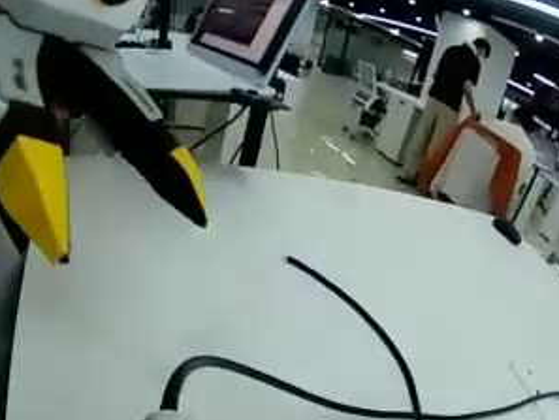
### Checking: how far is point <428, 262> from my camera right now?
The depth is 60 centimetres.

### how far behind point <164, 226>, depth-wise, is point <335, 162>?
It's 287 centimetres deeper.

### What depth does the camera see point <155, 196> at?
The camera is 51 centimetres from point <155, 196>.

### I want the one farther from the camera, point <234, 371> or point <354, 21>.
Point <354, 21>, I'd say.

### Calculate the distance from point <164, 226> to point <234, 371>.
21 centimetres or so.

